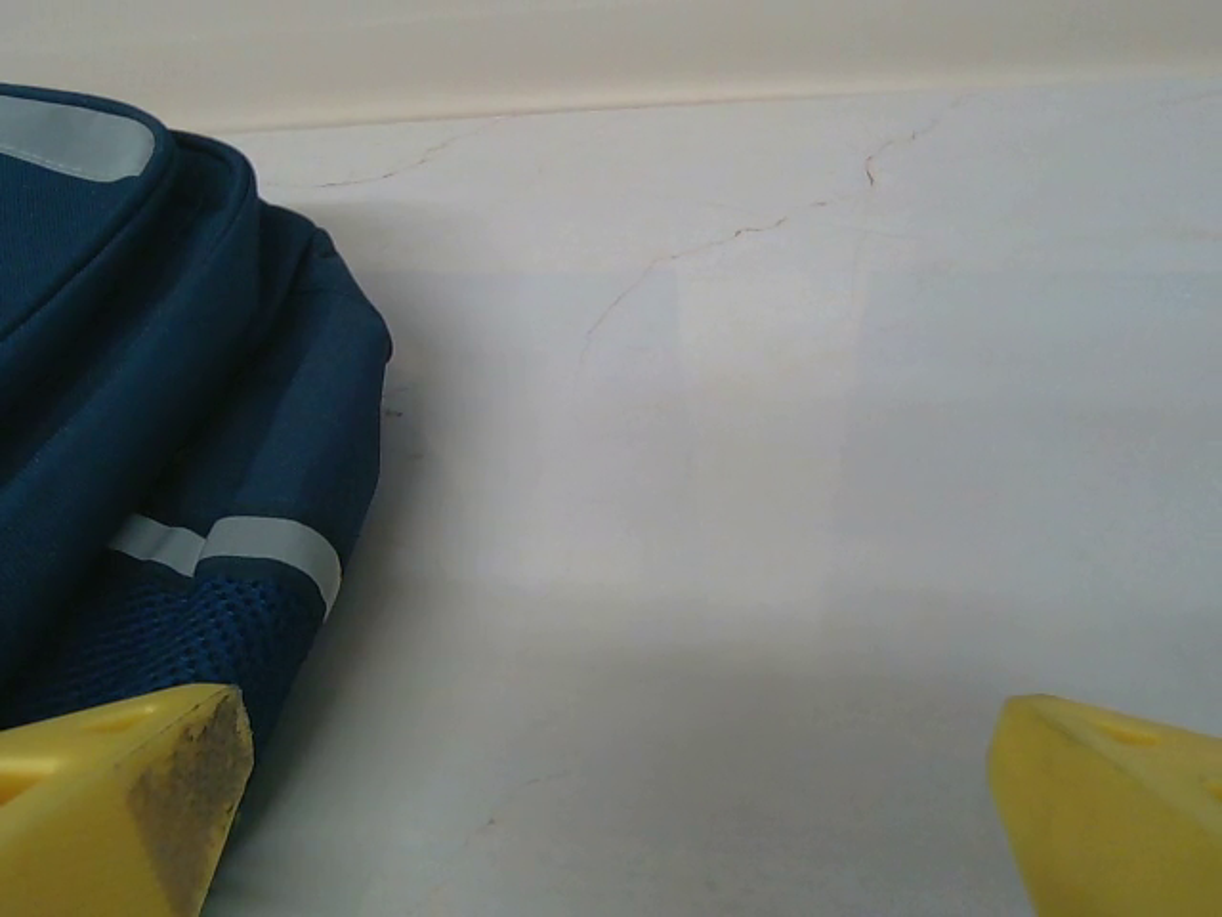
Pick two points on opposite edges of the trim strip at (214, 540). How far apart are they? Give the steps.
True size ≈ 5.3 cm
Opposite edges: (132, 515), (340, 578)
Size in the image = √((340 - 132)² + (578 - 515)²) = 217 px
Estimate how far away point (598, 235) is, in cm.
31.8
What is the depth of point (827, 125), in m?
0.36
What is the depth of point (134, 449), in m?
0.17
